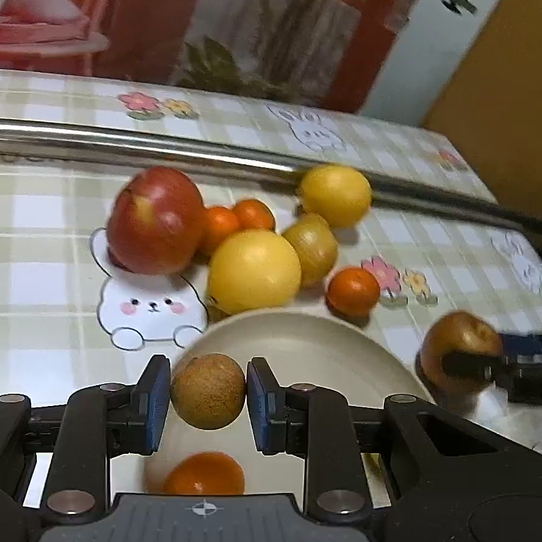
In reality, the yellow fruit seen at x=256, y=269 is 0.058 metres wide.
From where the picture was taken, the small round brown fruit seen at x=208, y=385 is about 0.140 metres away.
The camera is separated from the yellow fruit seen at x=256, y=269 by 0.269 metres.
